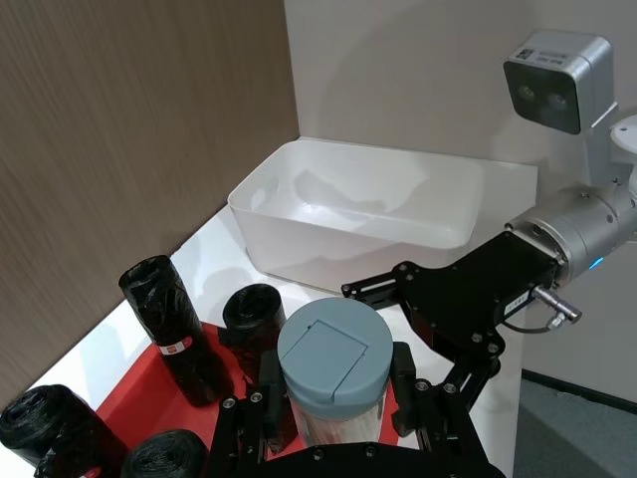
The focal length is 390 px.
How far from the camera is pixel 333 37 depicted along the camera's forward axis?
2.370 ft

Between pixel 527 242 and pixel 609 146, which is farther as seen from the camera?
pixel 527 242

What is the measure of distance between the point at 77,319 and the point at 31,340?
0.176 feet

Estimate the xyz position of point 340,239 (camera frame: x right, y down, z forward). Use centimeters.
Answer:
(2.3, 0.6, 43.4)

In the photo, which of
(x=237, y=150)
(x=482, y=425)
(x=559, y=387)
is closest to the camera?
(x=482, y=425)

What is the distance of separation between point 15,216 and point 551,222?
484 millimetres

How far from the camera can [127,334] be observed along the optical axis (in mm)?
501

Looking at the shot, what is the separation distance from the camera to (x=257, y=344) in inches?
11.46

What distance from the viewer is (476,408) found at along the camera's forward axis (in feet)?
1.225

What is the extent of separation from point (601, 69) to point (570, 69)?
0.64 inches

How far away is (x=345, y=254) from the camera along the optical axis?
0.446 meters

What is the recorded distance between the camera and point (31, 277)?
1.388 feet

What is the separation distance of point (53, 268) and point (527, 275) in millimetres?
477

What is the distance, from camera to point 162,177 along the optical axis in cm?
56.1

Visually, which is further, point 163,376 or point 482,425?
point 163,376

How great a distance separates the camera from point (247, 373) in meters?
0.319

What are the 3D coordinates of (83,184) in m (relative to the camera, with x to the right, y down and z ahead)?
(-0.276, -0.057, 0.453)

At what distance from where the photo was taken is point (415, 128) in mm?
764

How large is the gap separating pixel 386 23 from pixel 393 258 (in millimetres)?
462

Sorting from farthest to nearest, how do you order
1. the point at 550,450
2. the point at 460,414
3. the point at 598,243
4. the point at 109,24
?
the point at 550,450
the point at 109,24
the point at 598,243
the point at 460,414

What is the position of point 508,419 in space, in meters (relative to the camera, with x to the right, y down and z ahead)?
(0.174, 0.172, 0.361)

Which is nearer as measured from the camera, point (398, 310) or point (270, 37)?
point (398, 310)

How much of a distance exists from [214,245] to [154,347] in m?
0.249
